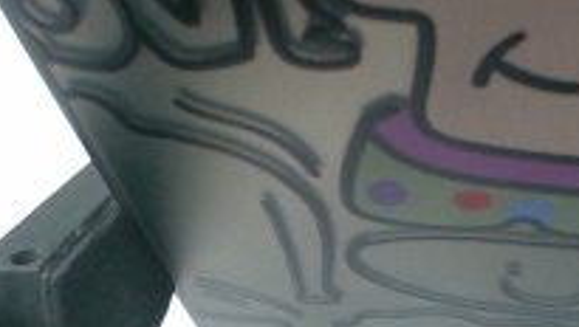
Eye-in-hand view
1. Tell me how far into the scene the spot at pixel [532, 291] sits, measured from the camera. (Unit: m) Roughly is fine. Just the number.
0.07
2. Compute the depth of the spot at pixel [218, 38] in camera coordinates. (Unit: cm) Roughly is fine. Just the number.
5
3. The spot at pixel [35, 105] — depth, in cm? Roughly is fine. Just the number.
23
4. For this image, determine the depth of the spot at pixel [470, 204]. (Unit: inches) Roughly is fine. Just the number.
2
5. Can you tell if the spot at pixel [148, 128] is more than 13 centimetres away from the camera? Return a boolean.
False
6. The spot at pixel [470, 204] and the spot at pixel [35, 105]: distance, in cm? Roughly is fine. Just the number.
20
